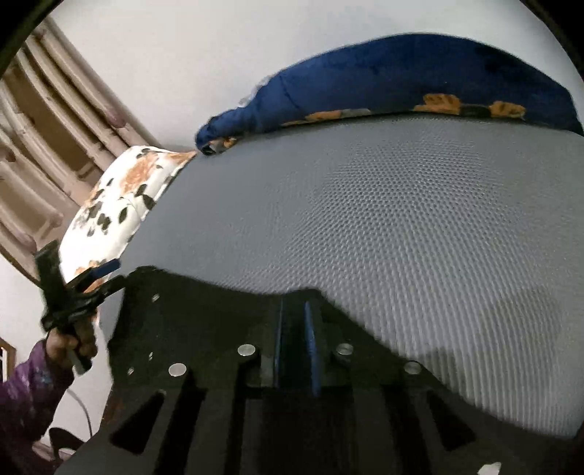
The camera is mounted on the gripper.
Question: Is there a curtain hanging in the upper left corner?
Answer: Yes, a pleated, brownish curtain hangs there.

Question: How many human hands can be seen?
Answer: Just one

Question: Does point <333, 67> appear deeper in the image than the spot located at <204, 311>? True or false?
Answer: true

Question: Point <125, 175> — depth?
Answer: 24.3 in

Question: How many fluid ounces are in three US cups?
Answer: 24 fluid ounces

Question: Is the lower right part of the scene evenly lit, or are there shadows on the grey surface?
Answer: There are soft, dark shadows falling across the grey surface on the lower right.

